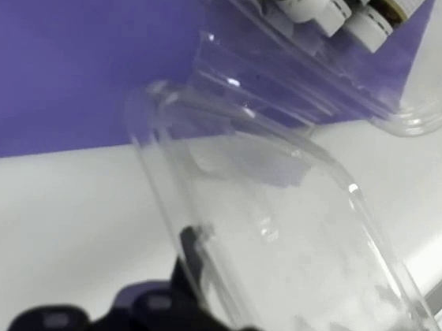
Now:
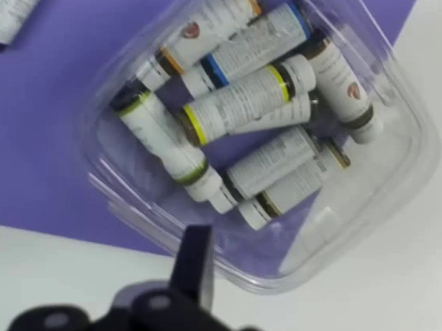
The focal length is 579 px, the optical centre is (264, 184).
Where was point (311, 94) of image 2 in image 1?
out of view
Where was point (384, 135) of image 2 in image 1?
out of view
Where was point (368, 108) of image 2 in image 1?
out of view
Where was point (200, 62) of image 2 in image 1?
out of view
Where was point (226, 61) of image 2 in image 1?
out of view
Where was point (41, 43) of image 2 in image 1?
out of view
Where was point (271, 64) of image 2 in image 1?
out of view
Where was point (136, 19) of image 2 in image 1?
out of view
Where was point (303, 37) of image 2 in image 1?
out of view
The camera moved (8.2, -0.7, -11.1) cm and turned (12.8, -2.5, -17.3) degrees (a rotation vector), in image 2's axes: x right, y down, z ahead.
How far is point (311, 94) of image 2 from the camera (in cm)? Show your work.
In image 1: out of view, so can't triangulate
Depth by eye: about 34.4 cm
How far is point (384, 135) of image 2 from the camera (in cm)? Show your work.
In image 1: out of view, so can't triangulate
Depth by eye: about 40.2 cm
